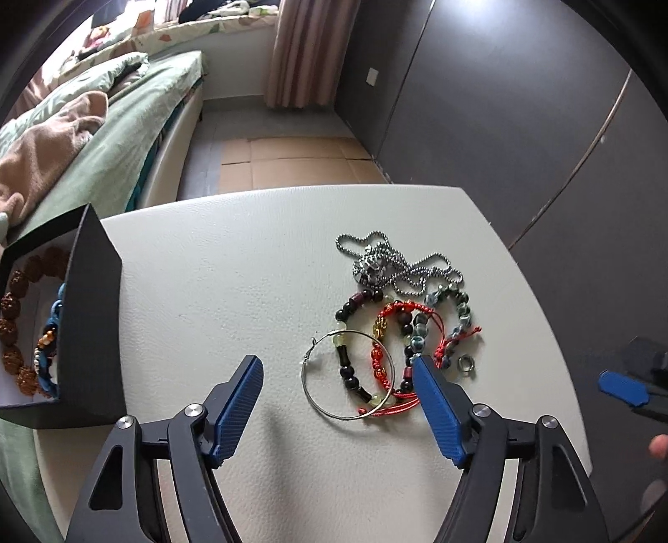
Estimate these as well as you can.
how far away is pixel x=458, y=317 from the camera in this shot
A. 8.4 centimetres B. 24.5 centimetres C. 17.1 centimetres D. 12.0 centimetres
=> C
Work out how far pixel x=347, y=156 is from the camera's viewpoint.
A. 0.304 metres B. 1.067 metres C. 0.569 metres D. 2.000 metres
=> B
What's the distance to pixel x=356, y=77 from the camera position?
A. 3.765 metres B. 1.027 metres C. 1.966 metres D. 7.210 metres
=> B
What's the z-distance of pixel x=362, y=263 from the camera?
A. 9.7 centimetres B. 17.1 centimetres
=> B
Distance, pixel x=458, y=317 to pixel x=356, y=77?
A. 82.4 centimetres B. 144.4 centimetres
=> B
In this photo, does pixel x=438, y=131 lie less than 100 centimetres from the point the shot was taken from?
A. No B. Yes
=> B
